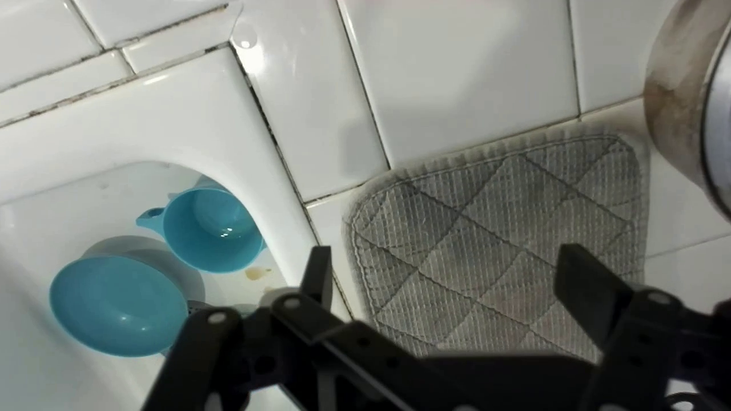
Does the camera see the grey mat at pixel (x=491, y=228) from a shorter distance than the blue bowl at pixel (x=117, y=305)? (Y/N) Y
I need to know which is nearer the camera, the spot at pixel (x=571, y=254) or the pot at pixel (x=676, y=102). spot at pixel (x=571, y=254)
Estimate how far from the lens the blue cup at pixel (x=215, y=228) is. Use m. Leave out the unit. 0.449
How far away from the viewer does the white sink at pixel (x=171, y=120) sit in m? Leave out the unit. 0.225
Which one's nearer, the spot at pixel (x=411, y=174) or the spot at pixel (x=649, y=393)? spot at pixel (x=649, y=393)
